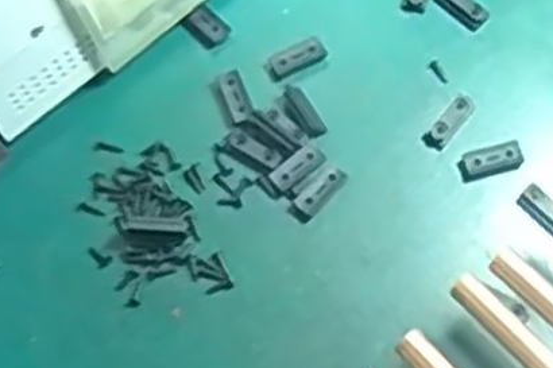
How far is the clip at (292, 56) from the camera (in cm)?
62.5
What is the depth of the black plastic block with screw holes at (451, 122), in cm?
61.0
